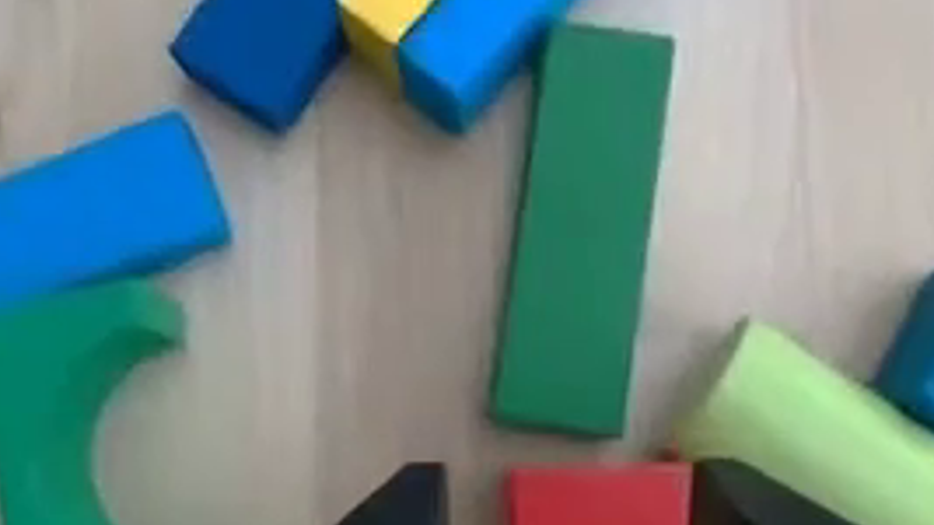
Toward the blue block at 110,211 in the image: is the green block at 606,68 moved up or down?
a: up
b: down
b
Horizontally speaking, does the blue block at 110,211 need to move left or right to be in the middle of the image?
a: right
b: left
a
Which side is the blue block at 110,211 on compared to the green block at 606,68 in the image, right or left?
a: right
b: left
b
